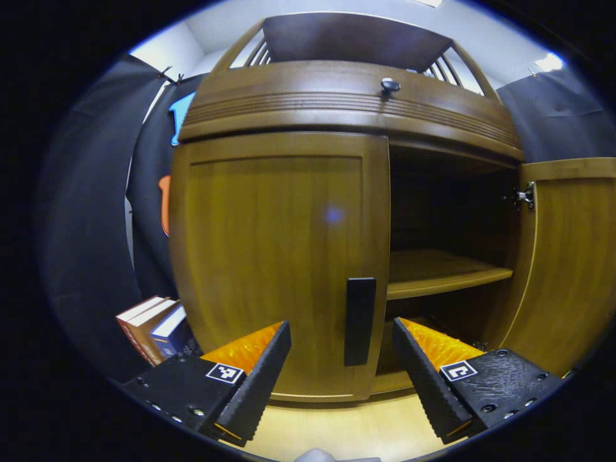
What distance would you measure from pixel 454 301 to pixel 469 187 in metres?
0.33

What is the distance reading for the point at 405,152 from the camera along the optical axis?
0.779 feet

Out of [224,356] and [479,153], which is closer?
[224,356]

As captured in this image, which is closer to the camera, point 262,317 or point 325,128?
point 325,128

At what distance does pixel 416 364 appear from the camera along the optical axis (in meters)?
0.08

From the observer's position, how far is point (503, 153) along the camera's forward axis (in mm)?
185

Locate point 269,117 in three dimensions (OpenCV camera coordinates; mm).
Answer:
(-51, -147, 202)

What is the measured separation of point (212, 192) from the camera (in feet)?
0.72

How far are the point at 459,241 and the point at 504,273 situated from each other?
0.20m

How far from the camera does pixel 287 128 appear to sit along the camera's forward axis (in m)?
0.21

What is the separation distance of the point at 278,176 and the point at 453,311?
0.53 metres

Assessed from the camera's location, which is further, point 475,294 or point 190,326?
point 475,294

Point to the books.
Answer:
(147, 324)

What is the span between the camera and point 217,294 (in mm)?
236

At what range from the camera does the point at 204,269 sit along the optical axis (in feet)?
0.76

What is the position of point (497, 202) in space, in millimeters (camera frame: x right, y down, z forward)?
(346, -65, 256)

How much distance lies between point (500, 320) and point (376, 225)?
1.094ft

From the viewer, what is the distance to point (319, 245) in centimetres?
22.2
